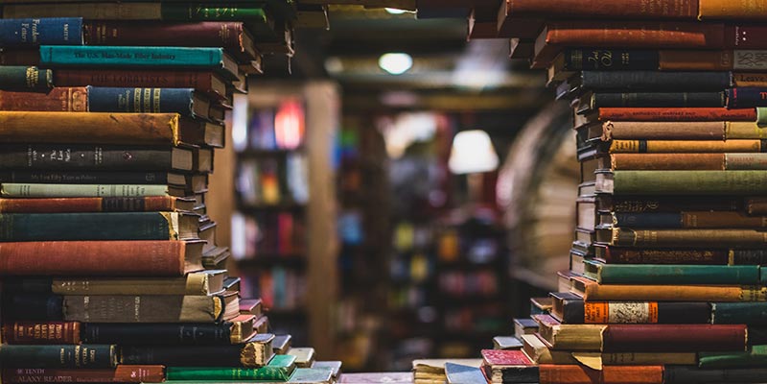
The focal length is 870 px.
Input: How long is the teal book spine at (130,57) from one end to the other, in meters?
Output: 0.216 metres
Input: Work out how long the green book spine at (672,274) is. (Unit: meters)
Output: 0.207 metres
Input: Camera distance of the teal book spine at (130,57), in meters?
Output: 1.038 metres
Input: Can u tell how long the brown leather book at (630,36) is
(Unit: meters)
Output: 0.265 metres
